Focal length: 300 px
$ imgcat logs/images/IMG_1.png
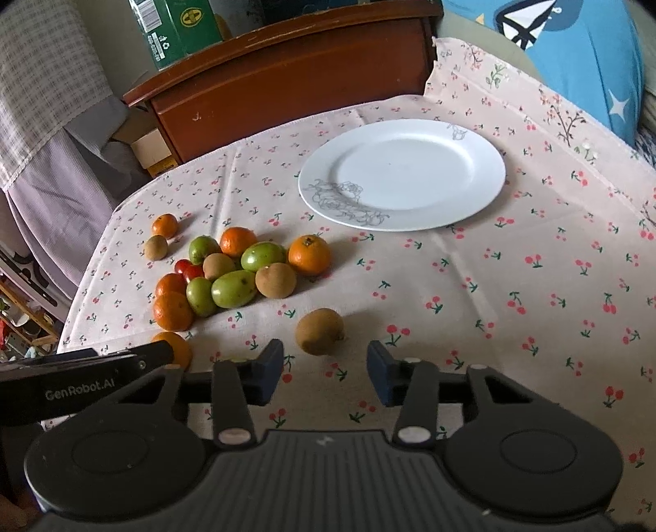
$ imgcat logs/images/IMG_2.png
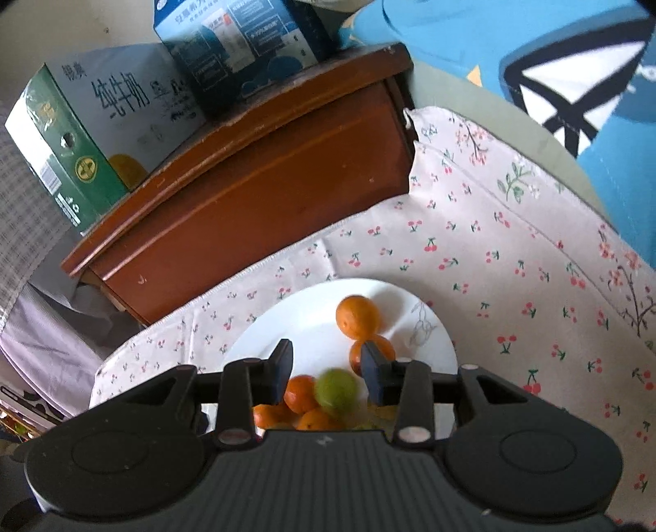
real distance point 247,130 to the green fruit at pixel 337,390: 235 millimeters
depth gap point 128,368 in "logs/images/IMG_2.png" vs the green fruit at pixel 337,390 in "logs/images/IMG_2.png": 182 millimeters
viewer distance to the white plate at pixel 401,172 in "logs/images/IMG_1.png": 285 millimeters
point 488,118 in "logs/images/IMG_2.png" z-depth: 168 millimeters
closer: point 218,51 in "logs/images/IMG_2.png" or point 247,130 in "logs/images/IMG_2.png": Point 247,130 in "logs/images/IMG_2.png"
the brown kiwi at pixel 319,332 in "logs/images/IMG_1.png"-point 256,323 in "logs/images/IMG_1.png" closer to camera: The brown kiwi at pixel 319,332 in "logs/images/IMG_1.png"
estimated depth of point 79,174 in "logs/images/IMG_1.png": 461 millimeters
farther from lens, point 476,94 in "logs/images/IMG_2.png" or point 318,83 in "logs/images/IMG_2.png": Point 318,83 in "logs/images/IMG_2.png"
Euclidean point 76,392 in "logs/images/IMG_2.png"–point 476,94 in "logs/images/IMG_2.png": 849 millimeters
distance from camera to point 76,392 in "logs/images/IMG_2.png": 491 millimeters
